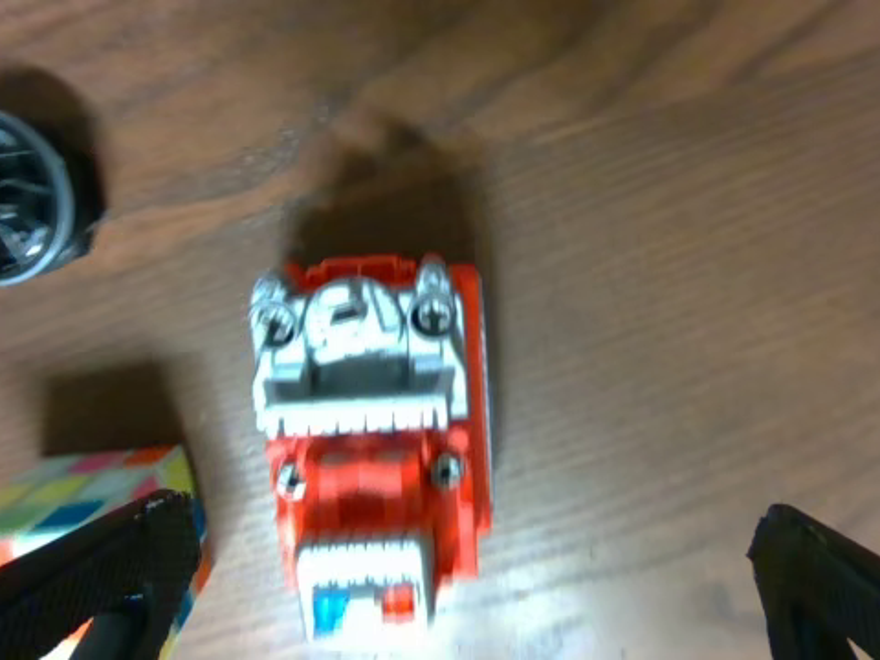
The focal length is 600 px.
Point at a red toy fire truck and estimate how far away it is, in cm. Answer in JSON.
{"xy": [367, 323], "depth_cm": 14.7}
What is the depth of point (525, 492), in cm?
22.2
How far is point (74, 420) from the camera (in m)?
0.213
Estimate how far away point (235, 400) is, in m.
0.212
